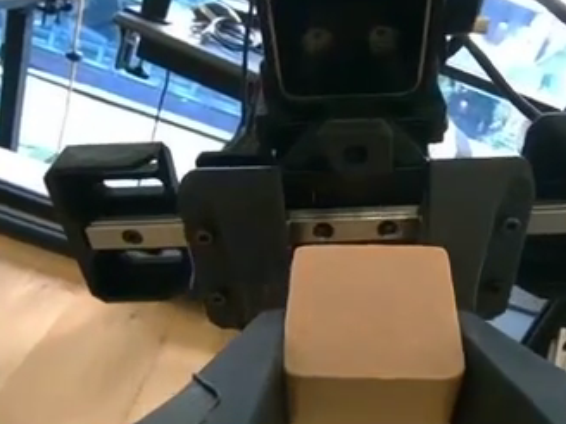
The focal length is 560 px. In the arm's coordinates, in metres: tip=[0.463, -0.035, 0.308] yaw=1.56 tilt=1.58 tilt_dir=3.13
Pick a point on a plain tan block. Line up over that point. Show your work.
Plain tan block: pixel (373, 323)
Going straight down, the gripper lands at: (369, 338)
Gap right in the image ≈ -0.005 m
Gap up in the image ≈ -0.013 m (as if seen from straight overhead; perspective puts the point's pixel above the landing spot)
Image right, in the arm's axes = (cos(yaw), sin(yaw)) = (cos(1.56), sin(1.56)) = (0.011, 1.000)
Image up, in the arm's axes = (-sin(yaw), cos(yaw)) = (-1.000, 0.011)
Move = gap right · image right + gap up · image up = -0.005 · (0.011, 1.000) + (-0.013) · (-1.000, 0.011) = (0.013, -0.005) m
Goal = tip + move = (0.463, -0.035) + (0.013, -0.005) = (0.476, -0.040) m
Length of the move = √(0.013² + (-0.005)²) = 0.014 m
Lined up to begin with (within 0.02 m)? 0.014 < 0.02, so yes
